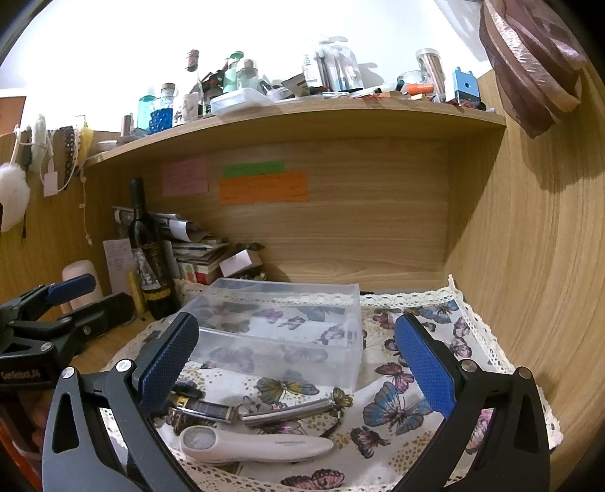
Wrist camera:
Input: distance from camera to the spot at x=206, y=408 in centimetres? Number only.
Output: 21.1
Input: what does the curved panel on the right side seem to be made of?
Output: it looks like wood or a wood-grain laminate.
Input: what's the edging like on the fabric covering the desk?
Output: white lacy trim
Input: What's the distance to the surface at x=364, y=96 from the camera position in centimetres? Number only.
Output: 23.8
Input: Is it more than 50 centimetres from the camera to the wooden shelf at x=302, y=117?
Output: no
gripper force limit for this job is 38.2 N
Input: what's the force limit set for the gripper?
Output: the gripper force limit is 38.2 N.
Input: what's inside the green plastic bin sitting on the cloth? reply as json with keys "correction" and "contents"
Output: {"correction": "the bin on the cloth is clear, not green", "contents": "it looks empty"}
